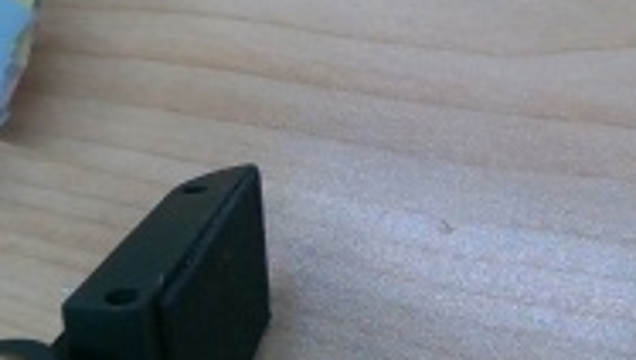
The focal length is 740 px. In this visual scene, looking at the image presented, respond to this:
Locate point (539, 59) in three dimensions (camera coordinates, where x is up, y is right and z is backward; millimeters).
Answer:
(21, 38, -122)

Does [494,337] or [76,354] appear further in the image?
[494,337]

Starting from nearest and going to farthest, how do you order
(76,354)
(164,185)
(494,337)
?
(76,354)
(494,337)
(164,185)

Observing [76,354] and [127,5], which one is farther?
[127,5]

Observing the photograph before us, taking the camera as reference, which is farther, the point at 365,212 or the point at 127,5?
the point at 127,5

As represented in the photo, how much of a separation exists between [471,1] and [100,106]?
0.066 metres

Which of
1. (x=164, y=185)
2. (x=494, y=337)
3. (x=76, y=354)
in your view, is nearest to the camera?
(x=76, y=354)

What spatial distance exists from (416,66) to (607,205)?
40 mm

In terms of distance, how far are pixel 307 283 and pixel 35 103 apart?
0.188 ft

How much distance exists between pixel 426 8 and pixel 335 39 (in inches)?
0.69

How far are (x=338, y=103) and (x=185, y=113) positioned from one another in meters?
0.025

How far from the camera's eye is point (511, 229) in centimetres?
10.8

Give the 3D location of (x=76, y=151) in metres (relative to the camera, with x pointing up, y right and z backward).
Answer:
(0.005, -0.038, -0.126)

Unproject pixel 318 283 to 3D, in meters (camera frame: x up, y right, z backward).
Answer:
(-0.015, 0.000, -0.108)

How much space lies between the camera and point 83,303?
0.067 meters

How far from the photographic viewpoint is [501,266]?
0.105 metres

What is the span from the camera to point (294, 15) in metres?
0.134

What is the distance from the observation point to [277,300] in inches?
4.26

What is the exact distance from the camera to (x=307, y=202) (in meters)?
0.115

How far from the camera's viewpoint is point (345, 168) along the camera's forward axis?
117 millimetres

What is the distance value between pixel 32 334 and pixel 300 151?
46 mm

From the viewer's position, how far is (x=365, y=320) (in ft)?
0.342

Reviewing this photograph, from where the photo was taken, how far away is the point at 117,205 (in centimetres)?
12.0
